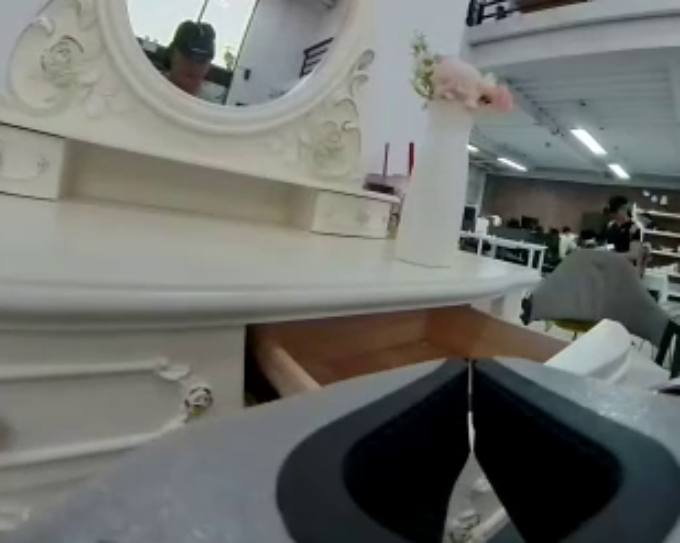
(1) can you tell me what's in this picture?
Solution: a gripper is in front of an ornate white vanity with a round mirror and a vase of pink flowers, with a big workspace in the background.
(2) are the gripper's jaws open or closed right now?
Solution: the gripper looks closed, with its tips together.
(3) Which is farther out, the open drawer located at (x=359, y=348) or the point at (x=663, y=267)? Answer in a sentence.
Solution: In this photo, of the open drawer located at (x=359, y=348) and the point at (x=663, y=267), the more distant one is the point at (x=663, y=267).
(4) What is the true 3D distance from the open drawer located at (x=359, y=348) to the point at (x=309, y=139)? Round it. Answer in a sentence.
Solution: The straight-line distance between the open drawer located at (x=359, y=348) and the point at (x=309, y=139) is 0.5 m.
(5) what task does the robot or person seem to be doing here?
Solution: opening or closing a drawer
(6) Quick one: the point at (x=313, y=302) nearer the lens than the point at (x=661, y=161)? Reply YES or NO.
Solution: YES
